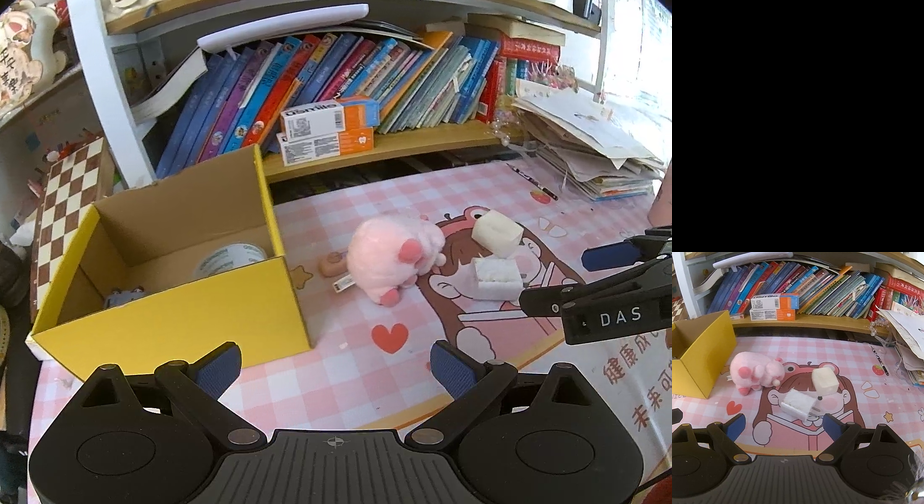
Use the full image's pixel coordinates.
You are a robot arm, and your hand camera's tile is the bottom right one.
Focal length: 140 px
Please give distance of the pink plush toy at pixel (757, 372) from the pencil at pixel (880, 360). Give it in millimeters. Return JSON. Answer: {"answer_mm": 335}
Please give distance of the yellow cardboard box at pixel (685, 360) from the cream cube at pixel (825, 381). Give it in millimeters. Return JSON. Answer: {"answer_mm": 266}
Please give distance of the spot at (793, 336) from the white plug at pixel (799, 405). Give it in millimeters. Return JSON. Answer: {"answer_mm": 288}
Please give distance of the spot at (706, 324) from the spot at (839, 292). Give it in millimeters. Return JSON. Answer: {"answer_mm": 428}
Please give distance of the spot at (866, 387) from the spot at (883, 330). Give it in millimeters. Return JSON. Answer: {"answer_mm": 260}
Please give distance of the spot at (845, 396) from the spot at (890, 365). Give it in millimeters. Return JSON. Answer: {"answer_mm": 206}
